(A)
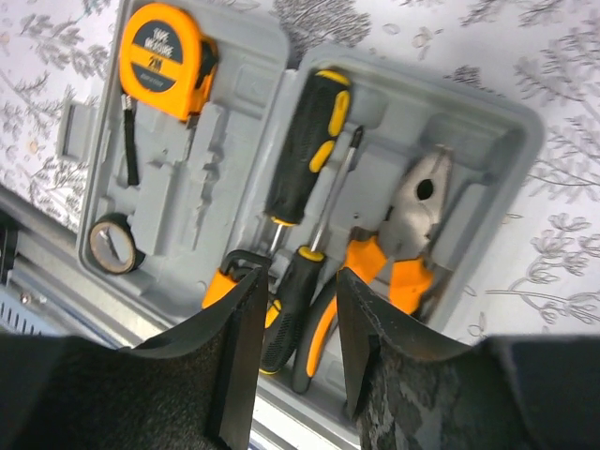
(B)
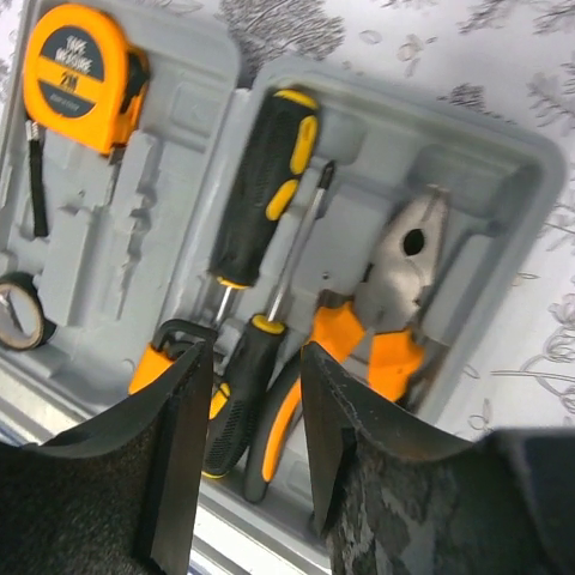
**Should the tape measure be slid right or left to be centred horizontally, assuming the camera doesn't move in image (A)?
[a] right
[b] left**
[a] right

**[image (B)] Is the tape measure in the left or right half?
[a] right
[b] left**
[b] left

